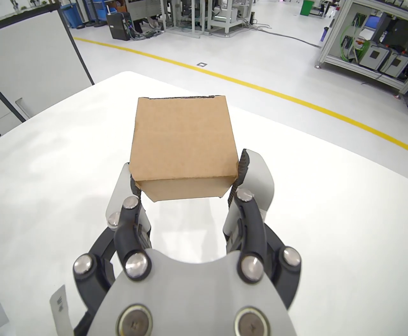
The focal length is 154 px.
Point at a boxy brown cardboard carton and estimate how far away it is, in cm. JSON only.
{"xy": [183, 140], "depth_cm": 12.5}
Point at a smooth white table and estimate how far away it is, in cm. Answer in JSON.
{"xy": [64, 153], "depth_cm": 35.3}
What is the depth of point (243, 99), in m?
1.641
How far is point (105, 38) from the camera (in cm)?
307.3
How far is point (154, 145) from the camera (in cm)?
12.2
